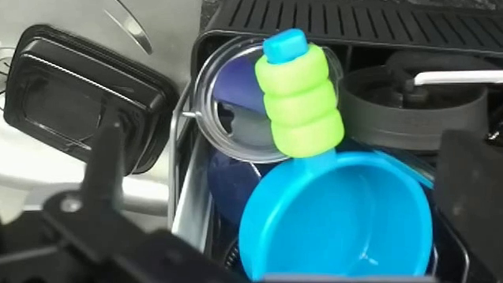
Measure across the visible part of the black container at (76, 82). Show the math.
Physical size ≈ 14.5 cm
Edges: (66, 153), (110, 50)
Size in pixels = sqrt((110 - 66)^2 + (153 - 50)^2) = 112 px
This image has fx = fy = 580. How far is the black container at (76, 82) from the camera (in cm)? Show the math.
Distance = focal length * physical size / size in pixels = 580 * 14.5 / 112 = 75.1 cm
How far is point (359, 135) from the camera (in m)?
0.309
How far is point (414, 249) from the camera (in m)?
0.360
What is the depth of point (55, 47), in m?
0.694
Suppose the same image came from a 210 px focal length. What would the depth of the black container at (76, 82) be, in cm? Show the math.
Distance = focal length * physical size / size in pixels = 210 * 14.5 / 112 = 27.2 cm
